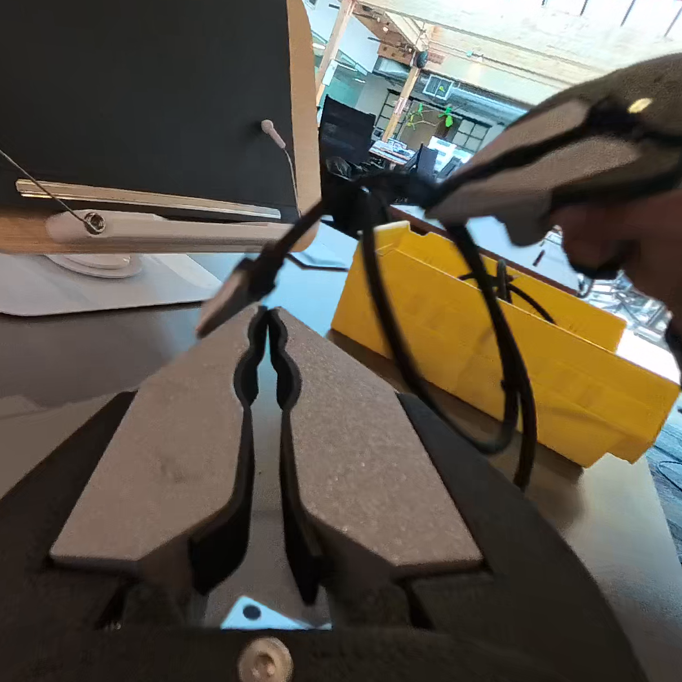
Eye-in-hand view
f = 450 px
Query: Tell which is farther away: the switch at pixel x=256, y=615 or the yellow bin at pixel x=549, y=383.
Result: yellow bin
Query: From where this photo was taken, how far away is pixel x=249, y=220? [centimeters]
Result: 35.4
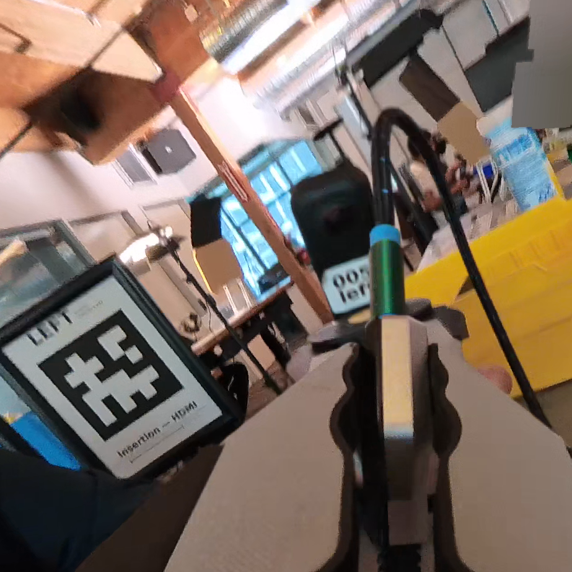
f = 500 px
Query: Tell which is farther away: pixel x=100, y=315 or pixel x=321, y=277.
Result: pixel x=100, y=315
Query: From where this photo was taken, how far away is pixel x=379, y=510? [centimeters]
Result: 11.4
